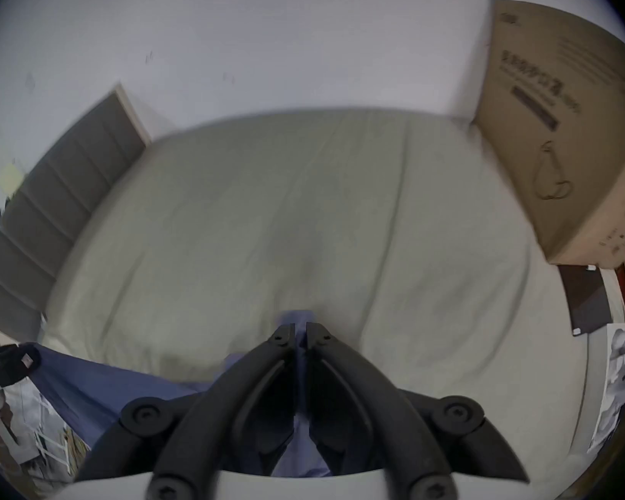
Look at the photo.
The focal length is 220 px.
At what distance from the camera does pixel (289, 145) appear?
55.5cm
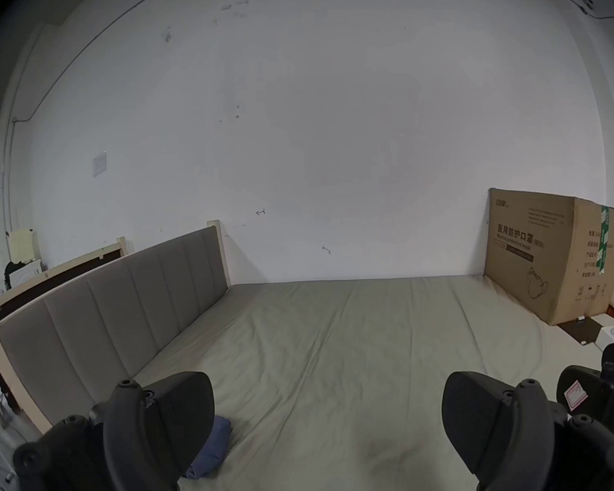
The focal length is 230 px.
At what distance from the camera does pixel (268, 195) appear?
118.7cm
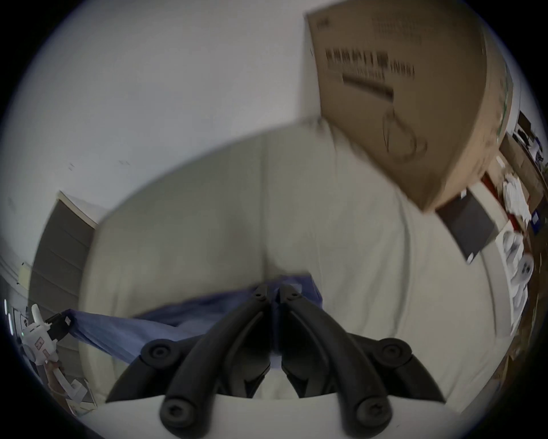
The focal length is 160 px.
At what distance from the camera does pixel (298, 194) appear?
36.2cm
